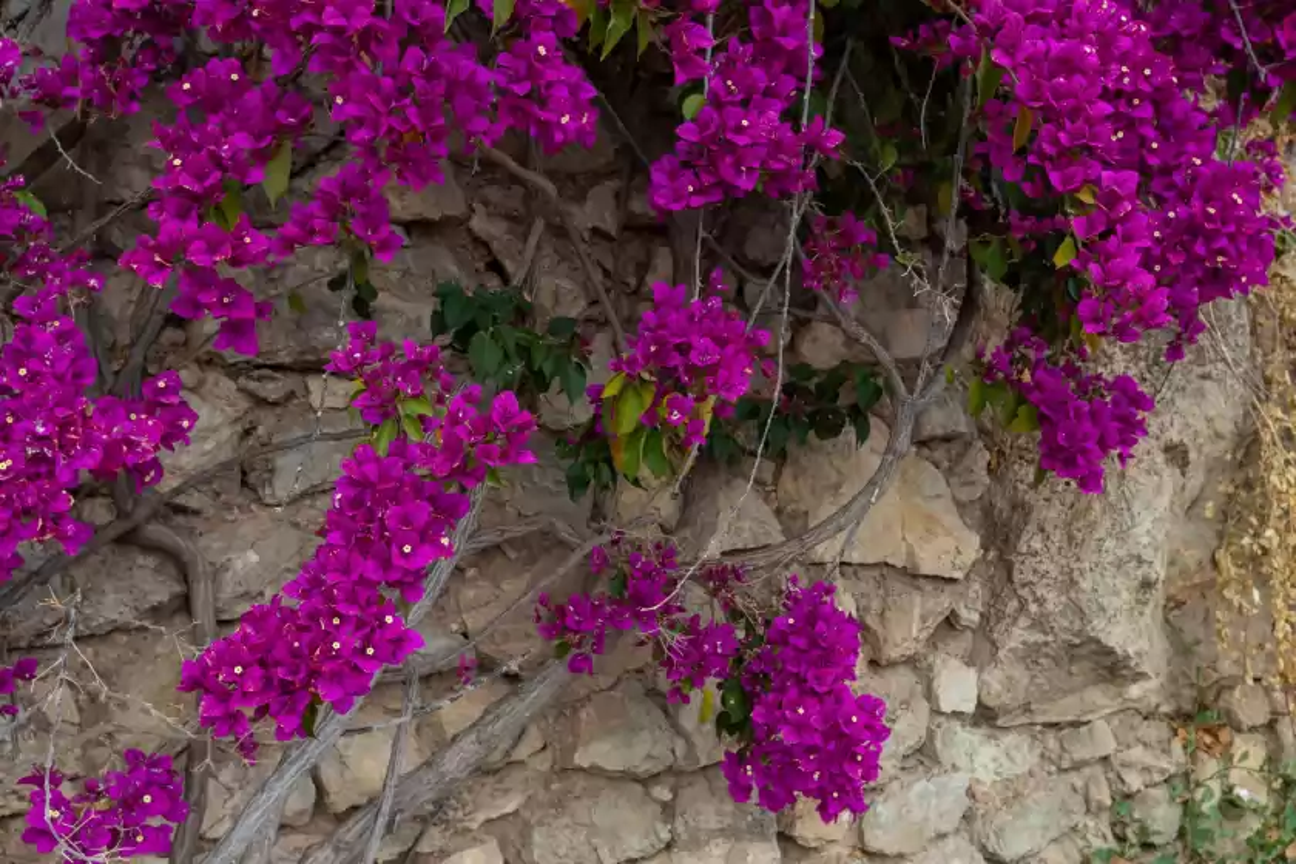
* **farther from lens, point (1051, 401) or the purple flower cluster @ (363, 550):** point (1051, 401)
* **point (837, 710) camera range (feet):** 7
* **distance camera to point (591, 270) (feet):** 7
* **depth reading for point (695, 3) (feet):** 6
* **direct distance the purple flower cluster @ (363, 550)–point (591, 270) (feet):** 2
